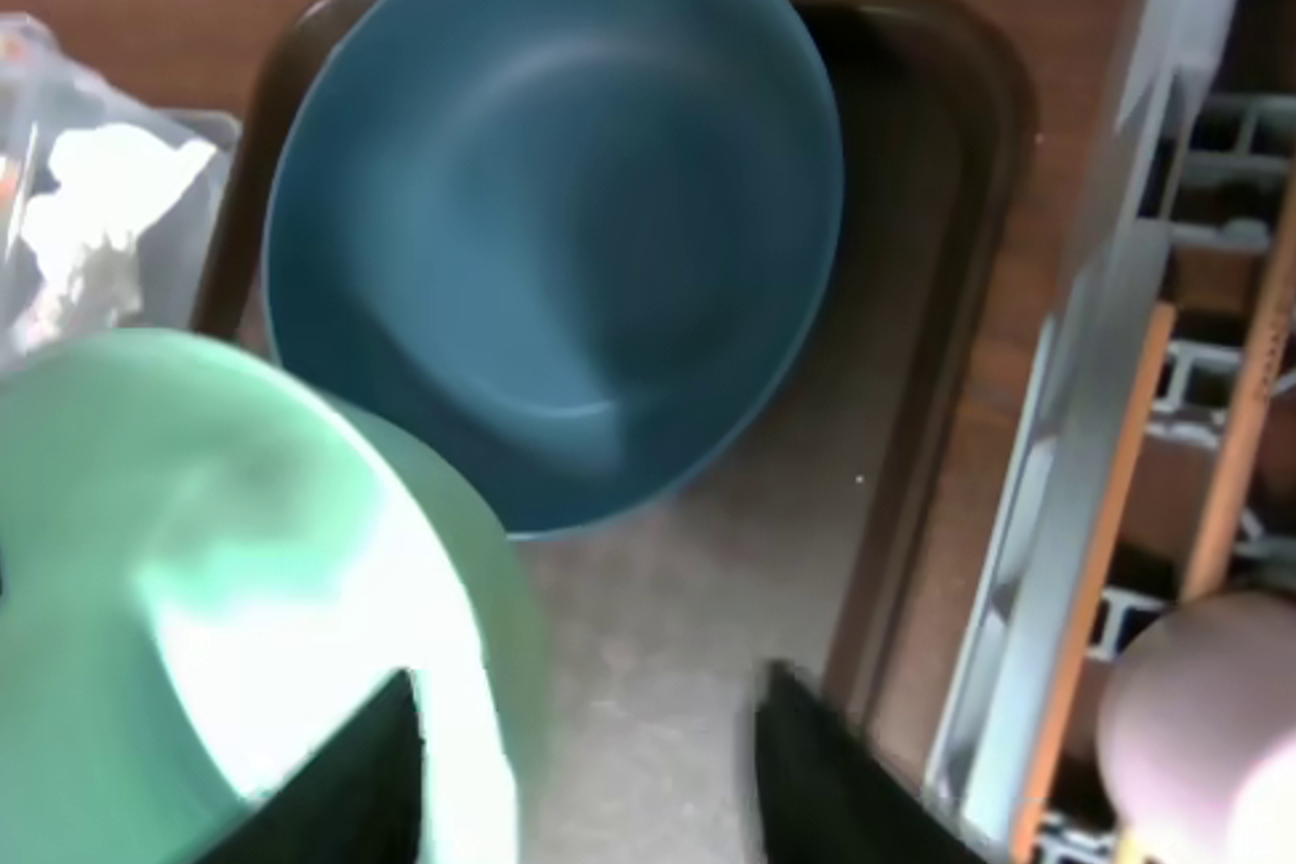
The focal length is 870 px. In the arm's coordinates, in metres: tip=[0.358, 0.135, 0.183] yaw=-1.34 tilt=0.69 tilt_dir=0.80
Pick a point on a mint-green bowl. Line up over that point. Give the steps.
Mint-green bowl: at (257, 556)
Going straight down, the gripper lands at: (827, 613)
Offset right in the picture ≈ -0.078 m
Offset up in the picture ≈ 0.018 m
Picture right, in the arm's axes = (cos(yaw), sin(yaw)) = (cos(-1.34), sin(-1.34)) = (0.229, -0.973)
Picture up, in the arm's axes = (-sin(yaw), cos(yaw)) = (0.973, 0.229)
Move = offset right × picture right + offset up × picture up = -0.078 × (0.229, -0.973) + 0.018 × (0.973, 0.229) = (0.000, 0.080) m
Goal = tip + move = (0.358, 0.135) + (0.000, 0.080) = (0.358, 0.215) m
Distance to move = √(0.000² + 0.080²) = 0.080 m
Lined up already (within 0.02 m)? 0.080 ≥ 0.02, so no
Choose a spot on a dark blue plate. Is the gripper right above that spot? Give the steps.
Dark blue plate: at (556, 209)
Going straight down, the gripper lands at: (827, 613)
Offset right in the picture ≈ -0.091 m
Offset up in the picture ≈ 0.142 m
Picture right, in the arm's axes = (cos(yaw), sin(yaw)) = (cos(-1.34), sin(-1.34)) = (0.229, -0.973)
Picture up, in the arm's axes = (-sin(yaw), cos(yaw)) = (0.973, 0.229)
Move = offset right × picture right + offset up × picture up = -0.091 × (0.229, -0.973) + 0.142 × (0.973, 0.229) = (0.117, 0.121) m
Goal = tip + move = (0.358, 0.135) + (0.117, 0.121) = (0.475, 0.256) m
Distance to move = √(0.117² + 0.121²) = 0.168 m
Lined up (within 0.02 m)? 0.168 ≥ 0.02, so no
